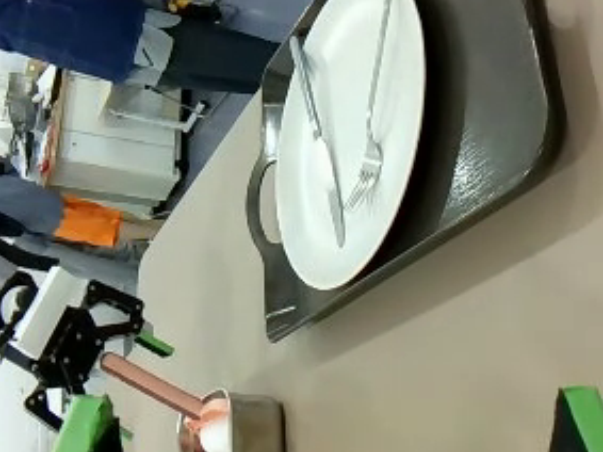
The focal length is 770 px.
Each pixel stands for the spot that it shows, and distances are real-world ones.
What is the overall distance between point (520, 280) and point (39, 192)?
13.313 feet

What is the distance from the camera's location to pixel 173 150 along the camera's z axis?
492.5 cm

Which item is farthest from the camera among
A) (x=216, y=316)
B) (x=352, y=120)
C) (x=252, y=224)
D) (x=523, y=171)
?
(x=216, y=316)

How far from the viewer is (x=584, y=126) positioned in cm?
38.2

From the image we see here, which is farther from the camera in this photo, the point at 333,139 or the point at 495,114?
the point at 333,139

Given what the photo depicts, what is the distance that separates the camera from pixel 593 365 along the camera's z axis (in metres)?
0.35

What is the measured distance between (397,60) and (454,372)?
8.79 inches

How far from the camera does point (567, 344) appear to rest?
14.75 inches

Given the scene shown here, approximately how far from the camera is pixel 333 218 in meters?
0.62

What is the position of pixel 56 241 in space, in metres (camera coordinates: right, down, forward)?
(-1.495, 0.101, 4.559)

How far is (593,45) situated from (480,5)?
0.11 meters

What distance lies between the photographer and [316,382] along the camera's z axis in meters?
0.65

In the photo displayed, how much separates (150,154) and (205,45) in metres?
2.26

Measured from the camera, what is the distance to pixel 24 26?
7.703 ft

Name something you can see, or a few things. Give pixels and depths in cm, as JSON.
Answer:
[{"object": "tray", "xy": [491, 128], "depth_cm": 44.9}]

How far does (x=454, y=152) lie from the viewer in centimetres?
48.4

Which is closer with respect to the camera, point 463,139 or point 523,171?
point 523,171

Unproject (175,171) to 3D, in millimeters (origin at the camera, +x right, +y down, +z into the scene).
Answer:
(-806, -345, 4896)
